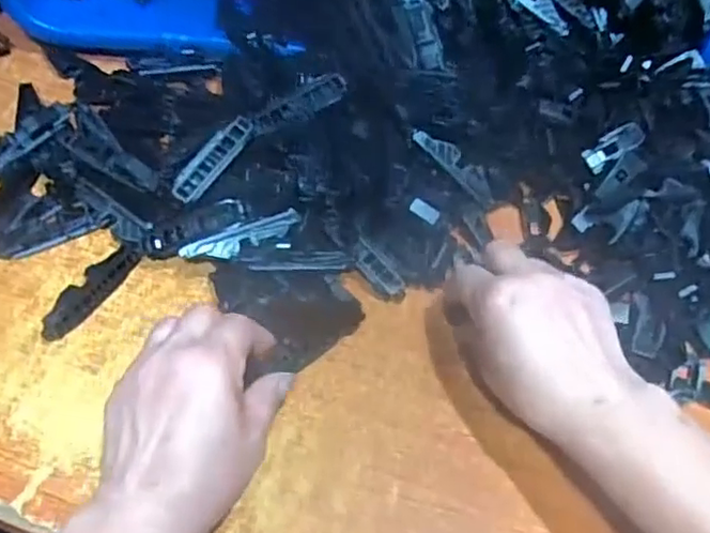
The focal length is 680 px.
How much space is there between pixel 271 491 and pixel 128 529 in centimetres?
9.8

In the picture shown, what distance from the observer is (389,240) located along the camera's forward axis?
47.0 centimetres

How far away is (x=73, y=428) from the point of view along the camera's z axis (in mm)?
388

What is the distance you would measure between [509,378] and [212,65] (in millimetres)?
372

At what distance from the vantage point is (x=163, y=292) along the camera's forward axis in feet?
1.490

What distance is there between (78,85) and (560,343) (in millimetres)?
445

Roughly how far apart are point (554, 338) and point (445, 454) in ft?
0.321

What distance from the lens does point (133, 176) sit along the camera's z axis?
1.550 ft

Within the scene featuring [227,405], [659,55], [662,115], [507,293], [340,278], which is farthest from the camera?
[659,55]

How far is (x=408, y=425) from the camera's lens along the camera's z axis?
0.406m

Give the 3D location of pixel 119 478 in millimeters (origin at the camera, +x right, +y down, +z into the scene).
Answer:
(-109, 98, 309)

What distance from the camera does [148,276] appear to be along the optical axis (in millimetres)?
460

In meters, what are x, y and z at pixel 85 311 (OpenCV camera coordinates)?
(-0.176, 0.030, 0.433)

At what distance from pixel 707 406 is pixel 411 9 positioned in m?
0.358

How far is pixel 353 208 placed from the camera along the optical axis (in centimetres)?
46.7

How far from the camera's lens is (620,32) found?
580 mm

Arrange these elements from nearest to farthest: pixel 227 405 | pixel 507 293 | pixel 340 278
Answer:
pixel 227 405
pixel 507 293
pixel 340 278

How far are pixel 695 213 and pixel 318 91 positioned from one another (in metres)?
0.280

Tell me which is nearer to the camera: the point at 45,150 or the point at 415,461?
the point at 415,461

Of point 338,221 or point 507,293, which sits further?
point 338,221

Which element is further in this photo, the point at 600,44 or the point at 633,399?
the point at 600,44

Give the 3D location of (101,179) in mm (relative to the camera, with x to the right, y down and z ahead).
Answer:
(-180, -62, 471)

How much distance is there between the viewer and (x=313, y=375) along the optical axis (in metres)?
0.423
